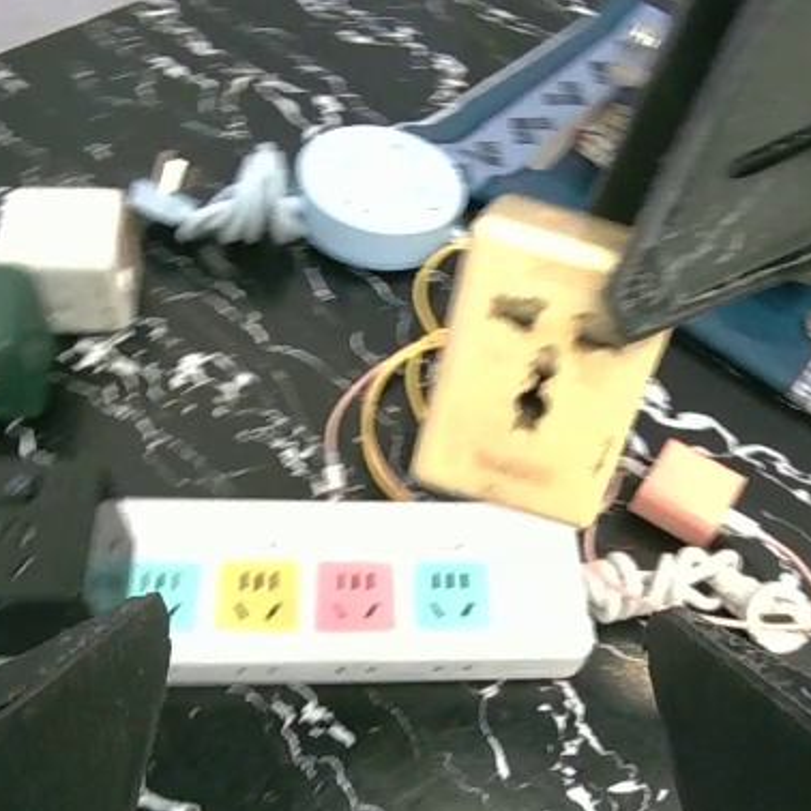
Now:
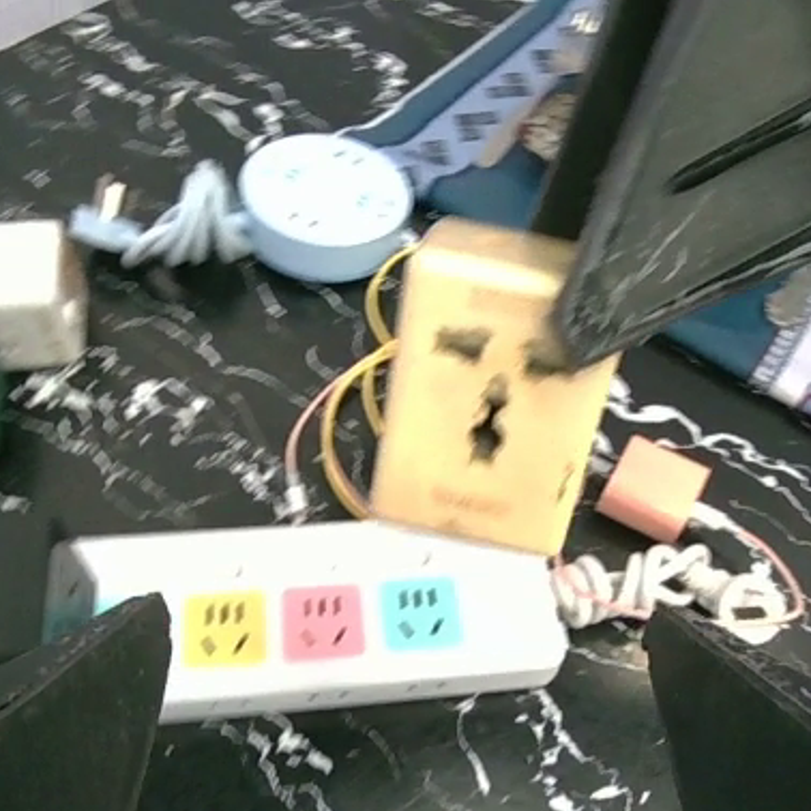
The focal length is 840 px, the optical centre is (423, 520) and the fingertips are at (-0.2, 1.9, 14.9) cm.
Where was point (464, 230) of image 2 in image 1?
[525, 206]
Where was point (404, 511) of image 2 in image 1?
[445, 474]
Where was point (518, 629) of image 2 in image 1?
[546, 616]
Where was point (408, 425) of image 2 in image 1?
[456, 389]
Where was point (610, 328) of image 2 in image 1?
[662, 304]
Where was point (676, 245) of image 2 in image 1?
[733, 229]
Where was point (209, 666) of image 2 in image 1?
[240, 630]
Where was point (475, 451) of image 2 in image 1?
[520, 418]
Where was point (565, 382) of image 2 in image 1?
[613, 356]
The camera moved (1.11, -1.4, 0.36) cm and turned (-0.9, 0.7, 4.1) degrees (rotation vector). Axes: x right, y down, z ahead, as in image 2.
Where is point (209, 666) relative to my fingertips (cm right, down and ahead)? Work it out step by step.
In image 1: (240, 630)
Lens distortion: small
Corrected for the turn = (240, 630) rotated by (0.9, -0.7, -4.1) degrees = (237, 630)
Shift in y = 630 - 666 = -36 px
Pixels from centre = 630 - 520 = 110 px
Depth = (focal length * move down - pixels from centre * move ahead) / shift = (840 * (-1.4) - 110 * 0.36) / (-36) = (-1176 - 39.6) / (-36) = -1215.6 / (-36) = 33.8 cm
Right of the camera = (x - centre x) * depth / focal length = (209 - 423) * 33.8 / 840 = -8.6 cm
Down from the camera = (y - centre y) * depth / focal length = (666 - 520) * 33.8 / 840 = 5.9 cm
From the fingertips = (right, down, depth) - fingertips = (-8.6, 5.9, 33.8) - (-0.2, 1.9, 14.9) = (-8.4, 4.0, 18.9) cm
Between the fingers? no
